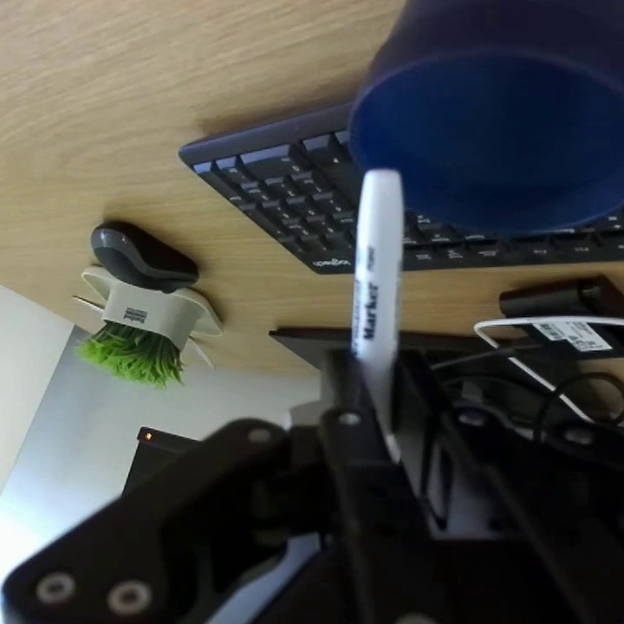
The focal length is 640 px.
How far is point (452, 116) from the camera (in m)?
0.180
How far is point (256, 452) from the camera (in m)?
0.113
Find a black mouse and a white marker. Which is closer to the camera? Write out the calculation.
Black mouse: pixel (138, 258), depth ≈ 52.4 cm
White marker: pixel (380, 196), depth ≈ 15.6 cm
Depths: 15.6 < 52.4
Closer to the camera: white marker
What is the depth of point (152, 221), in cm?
50.7
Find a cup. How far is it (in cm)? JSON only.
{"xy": [508, 109], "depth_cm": 17.2}
